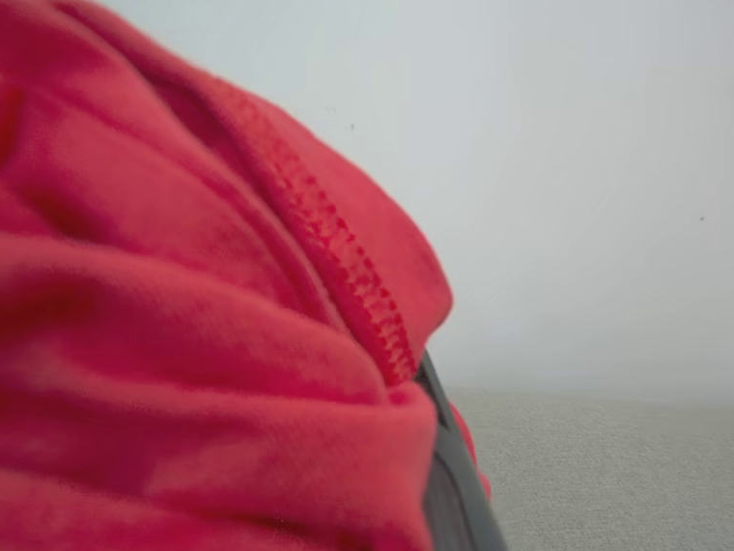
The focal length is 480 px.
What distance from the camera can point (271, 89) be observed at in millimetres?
631

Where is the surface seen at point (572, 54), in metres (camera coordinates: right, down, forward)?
(0.262, -0.282, 0.615)

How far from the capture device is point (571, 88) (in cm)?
62.6

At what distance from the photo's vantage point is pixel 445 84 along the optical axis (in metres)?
0.628

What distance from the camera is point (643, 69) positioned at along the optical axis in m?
0.617

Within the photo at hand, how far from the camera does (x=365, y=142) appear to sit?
64.9 cm

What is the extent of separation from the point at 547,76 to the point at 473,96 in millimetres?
98

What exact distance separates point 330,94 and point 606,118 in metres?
0.367

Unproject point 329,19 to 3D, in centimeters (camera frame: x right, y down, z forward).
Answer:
(-4.5, -30.9, 60.9)

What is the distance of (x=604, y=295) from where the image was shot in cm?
70.8

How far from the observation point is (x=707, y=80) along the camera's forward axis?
0.617 metres

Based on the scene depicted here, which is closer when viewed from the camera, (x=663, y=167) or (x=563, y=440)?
(x=563, y=440)

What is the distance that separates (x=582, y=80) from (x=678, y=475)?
0.492 metres

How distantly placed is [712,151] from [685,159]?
0.128ft

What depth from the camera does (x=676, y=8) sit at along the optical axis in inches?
23.39

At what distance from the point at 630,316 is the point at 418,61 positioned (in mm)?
492

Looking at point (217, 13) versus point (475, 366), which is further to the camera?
point (475, 366)

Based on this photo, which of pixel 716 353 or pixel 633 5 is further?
pixel 716 353

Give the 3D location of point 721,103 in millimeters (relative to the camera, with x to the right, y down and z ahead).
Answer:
(480, -233, 624)

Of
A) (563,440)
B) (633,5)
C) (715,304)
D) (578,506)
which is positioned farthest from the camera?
(715,304)

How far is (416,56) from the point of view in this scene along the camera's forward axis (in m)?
0.620

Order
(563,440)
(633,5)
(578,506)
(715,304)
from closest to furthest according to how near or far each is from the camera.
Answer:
(578,506), (563,440), (633,5), (715,304)

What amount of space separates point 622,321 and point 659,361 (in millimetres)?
106
